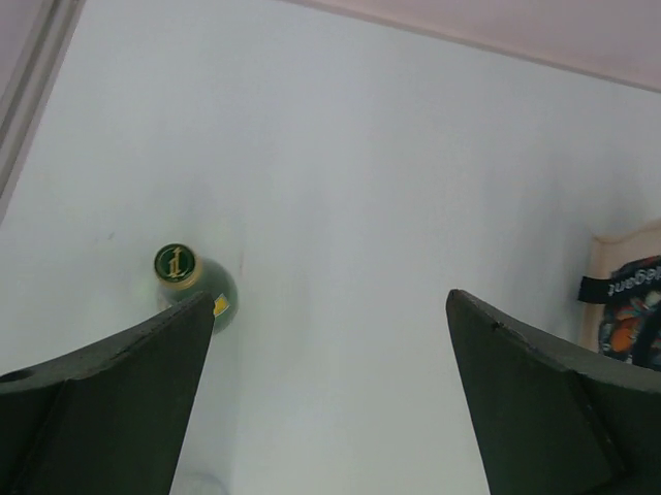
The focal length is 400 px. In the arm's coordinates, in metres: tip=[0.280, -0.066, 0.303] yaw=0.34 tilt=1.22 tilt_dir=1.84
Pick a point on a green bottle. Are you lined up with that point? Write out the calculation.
Green bottle: at (184, 273)
Going straight down, the gripper lands at: (278, 355)
Gap right in the picture ≈ -0.071 m
Gap up in the picture ≈ 0.036 m
Picture right, in the arm's axes = (cos(yaw), sin(yaw)) = (cos(0.34), sin(0.34)) = (0.943, 0.333)
Picture up, in the arm's axes = (-sin(yaw), cos(yaw)) = (-0.333, 0.943)
Move = gap right × picture right + gap up × picture up = -0.071 × (0.943, 0.333) + 0.036 × (-0.333, 0.943) = (-0.079, 0.010) m
New position = tip + move = (0.280, -0.066) + (-0.079, 0.010) = (0.201, -0.056) m
Length of the move = √((-0.079)² + 0.010²) = 0.080 m
Lined up (within 0.02 m)? 0.080 ≥ 0.02, so no
